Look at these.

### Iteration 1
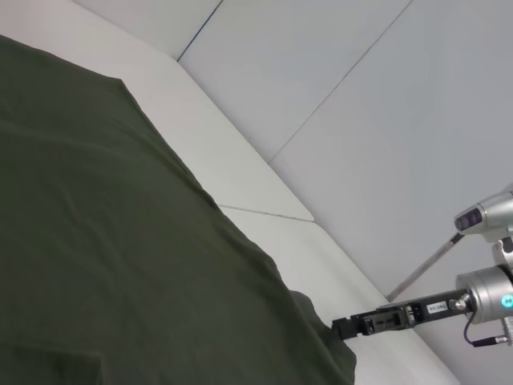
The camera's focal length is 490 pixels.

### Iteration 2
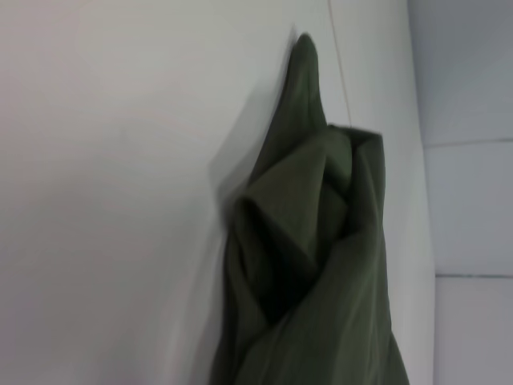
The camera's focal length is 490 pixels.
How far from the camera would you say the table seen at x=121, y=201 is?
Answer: The estimated depth of the table seen at x=121, y=201 from the camera is 131 millimeters.
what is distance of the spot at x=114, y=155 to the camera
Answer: The spot at x=114, y=155 lies at roughly 129 millimeters from the camera.
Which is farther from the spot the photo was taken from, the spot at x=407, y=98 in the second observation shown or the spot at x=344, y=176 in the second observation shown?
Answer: Of the two, the spot at x=407, y=98 in the second observation shown and the spot at x=344, y=176 in the second observation shown, the farther is the spot at x=407, y=98 in the second observation shown.
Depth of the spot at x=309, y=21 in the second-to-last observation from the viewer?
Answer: Relative to the camera, the spot at x=309, y=21 in the second-to-last observation sits at a depth of 1075 millimeters.
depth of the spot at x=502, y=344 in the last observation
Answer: The distance between the lens and the spot at x=502, y=344 in the last observation is 1078 millimeters.
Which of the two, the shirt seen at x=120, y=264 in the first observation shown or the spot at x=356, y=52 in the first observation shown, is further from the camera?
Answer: Seen from the camera, of the shirt seen at x=120, y=264 in the first observation shown and the spot at x=356, y=52 in the first observation shown the further one is the spot at x=356, y=52 in the first observation shown.
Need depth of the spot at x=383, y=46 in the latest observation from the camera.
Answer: The estimated depth of the spot at x=383, y=46 in the latest observation from the camera is 592 millimeters.
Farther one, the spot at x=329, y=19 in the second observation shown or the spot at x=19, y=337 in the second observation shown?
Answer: From the camera's viewpoint, the farther of the spot at x=329, y=19 in the second observation shown and the spot at x=19, y=337 in the second observation shown is the spot at x=329, y=19 in the second observation shown.
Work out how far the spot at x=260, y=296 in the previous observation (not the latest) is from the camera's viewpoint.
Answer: The estimated depth of the spot at x=260, y=296 in the previous observation (not the latest) from the camera is 549 millimeters.
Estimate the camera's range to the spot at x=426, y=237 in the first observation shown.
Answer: Judging by eye, the spot at x=426, y=237 in the first observation shown is 920 millimeters from the camera.
